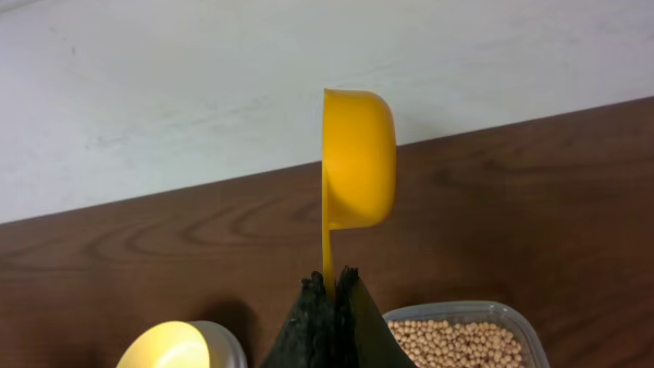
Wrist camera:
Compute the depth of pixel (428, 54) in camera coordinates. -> Approx. 46.4 centimeters
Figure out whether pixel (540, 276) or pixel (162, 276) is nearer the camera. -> Pixel (540, 276)
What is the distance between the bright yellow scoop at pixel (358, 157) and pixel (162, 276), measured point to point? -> Approx. 53.8 centimeters
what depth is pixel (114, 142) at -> Approx. 56.5 centimeters
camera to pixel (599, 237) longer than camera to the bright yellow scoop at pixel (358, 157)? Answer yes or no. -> Yes
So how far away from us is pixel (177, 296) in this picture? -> Approx. 52.3 centimeters
